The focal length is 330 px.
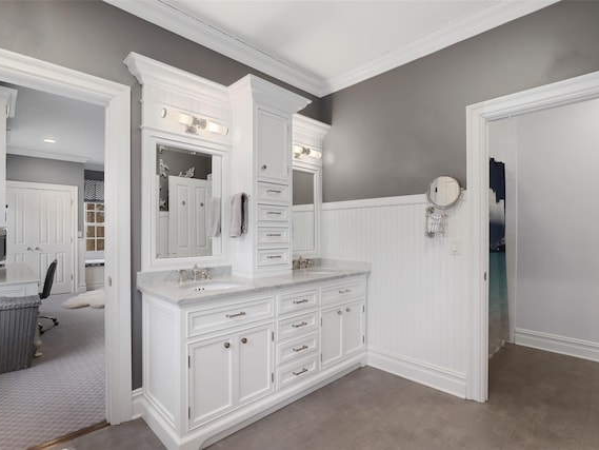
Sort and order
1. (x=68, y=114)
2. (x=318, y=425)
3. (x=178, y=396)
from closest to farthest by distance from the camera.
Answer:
(x=178, y=396) < (x=318, y=425) < (x=68, y=114)

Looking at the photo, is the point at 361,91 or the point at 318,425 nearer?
the point at 318,425

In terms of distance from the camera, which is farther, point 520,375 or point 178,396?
point 520,375

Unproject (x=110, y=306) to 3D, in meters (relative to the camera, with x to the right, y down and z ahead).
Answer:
(-1.28, 0.55, 2.20)

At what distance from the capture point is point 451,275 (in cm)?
272

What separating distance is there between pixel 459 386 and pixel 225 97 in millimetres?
2957

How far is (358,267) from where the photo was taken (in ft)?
10.9

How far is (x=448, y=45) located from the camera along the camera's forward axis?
2757 mm

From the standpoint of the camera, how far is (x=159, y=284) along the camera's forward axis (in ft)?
7.58

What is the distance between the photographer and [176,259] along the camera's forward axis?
250 centimetres

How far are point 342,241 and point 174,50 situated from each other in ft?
7.44

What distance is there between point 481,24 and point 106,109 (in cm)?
280

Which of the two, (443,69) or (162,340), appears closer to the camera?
(162,340)

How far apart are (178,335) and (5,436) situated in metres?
1.35

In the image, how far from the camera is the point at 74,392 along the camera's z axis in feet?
8.48

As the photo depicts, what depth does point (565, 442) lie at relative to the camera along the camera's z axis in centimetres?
206

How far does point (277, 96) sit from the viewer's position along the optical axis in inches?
107

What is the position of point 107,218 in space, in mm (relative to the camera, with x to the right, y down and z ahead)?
(-1284, -42, 2182)

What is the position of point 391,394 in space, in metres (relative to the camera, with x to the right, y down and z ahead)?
(0.72, 1.33, 2.64)

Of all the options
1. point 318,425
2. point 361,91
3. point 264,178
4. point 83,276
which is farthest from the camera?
point 83,276

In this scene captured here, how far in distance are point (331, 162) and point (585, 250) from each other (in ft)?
8.79

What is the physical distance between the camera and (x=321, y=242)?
143 inches

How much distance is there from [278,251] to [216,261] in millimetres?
524
